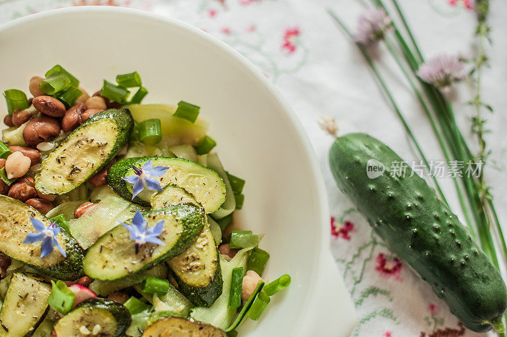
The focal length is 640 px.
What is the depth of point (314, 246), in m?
0.307
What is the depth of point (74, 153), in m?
0.318
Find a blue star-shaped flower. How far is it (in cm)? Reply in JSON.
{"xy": [146, 178], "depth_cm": 30.5}
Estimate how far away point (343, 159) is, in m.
0.385
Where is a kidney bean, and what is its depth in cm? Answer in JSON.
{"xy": [40, 130], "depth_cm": 32.7}
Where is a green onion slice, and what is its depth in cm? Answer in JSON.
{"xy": [246, 307], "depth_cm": 31.4}
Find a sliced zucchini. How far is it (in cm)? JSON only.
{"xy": [123, 249], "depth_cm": 29.8}
